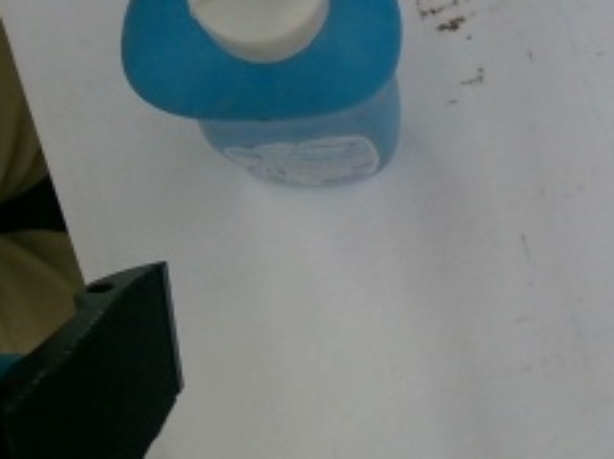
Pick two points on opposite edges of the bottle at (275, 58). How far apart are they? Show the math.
Real size ≈ 7.8 cm
Edge pixels: (125, 58), (396, 58)
Size in the image = 396 − 125 = 271 px
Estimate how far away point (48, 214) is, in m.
0.529
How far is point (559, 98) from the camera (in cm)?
31.8
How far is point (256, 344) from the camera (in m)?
0.312
